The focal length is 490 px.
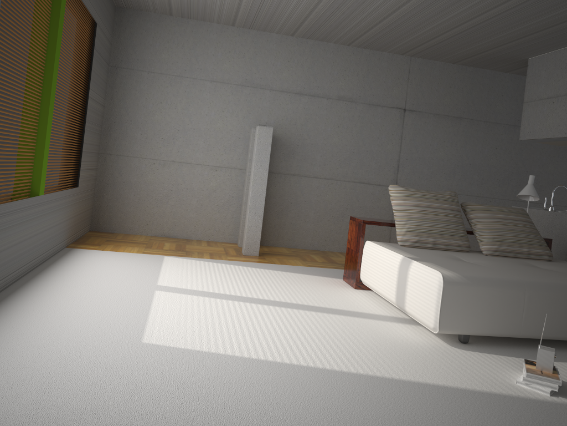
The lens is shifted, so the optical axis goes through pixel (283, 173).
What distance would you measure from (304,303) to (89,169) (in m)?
3.56

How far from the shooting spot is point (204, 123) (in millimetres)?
7088

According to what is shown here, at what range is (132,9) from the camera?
6.86m

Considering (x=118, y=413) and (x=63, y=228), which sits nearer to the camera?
(x=118, y=413)

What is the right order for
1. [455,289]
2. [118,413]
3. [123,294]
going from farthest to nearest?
[123,294] → [455,289] → [118,413]

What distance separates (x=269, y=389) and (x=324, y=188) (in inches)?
200

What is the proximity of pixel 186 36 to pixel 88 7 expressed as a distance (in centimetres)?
189

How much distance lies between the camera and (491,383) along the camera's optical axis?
2926mm

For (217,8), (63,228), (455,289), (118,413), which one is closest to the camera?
(118,413)

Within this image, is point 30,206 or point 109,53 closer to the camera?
point 30,206

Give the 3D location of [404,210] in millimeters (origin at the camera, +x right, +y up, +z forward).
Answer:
(1227, -372, 4962)

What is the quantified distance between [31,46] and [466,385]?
4.22 m

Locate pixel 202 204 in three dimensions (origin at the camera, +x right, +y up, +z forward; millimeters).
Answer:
(-1178, -452, 7108)

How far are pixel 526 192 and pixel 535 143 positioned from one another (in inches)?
117

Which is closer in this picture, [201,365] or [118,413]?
[118,413]

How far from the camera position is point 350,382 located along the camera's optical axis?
106 inches

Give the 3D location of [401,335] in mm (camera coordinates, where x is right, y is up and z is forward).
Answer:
(880, -1206, 3662)

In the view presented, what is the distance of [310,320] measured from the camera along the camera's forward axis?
3.76 meters

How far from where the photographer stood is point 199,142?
7076 mm

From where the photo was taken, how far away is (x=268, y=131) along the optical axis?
6301 millimetres

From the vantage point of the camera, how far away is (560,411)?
2.64 m

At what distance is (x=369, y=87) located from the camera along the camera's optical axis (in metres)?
7.55

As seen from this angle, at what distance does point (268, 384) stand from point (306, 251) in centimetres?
467
